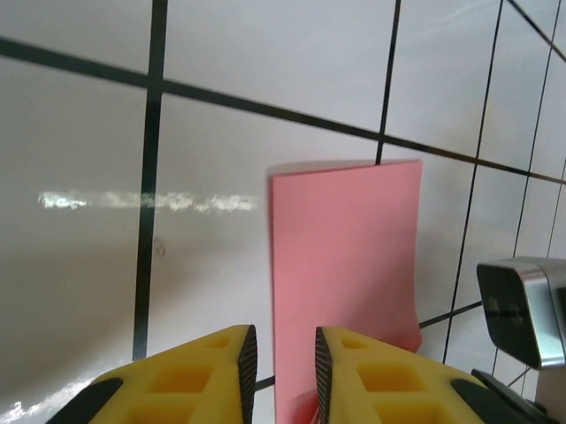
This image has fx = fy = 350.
1. Which one is closer up, the surface at [243, 148] or the surface at [411, 399]?
the surface at [411, 399]
2. Measure the straight-line distance from the surface at [165, 334] to the surface at [338, 407].
6.2 cm
3. So how far away from us is the surface at [424, 218] in this picture?
18.8 cm
4. Estimate the distance that separates the surface at [469, 303] and the surface at [424, 218].
9.9 cm
5. Is the surface at [338, 407] or the surface at [165, 334] the nearer one?
the surface at [338, 407]
6. What depth would a depth sensor at the camera report for the surface at [455, 348]?
24.1 cm
7. Report the depth value at the surface at [469, 303].
24.4 cm
8. What's the spatial distance between the surface at [411, 399] and the surface at [455, 348]?
21.7 cm
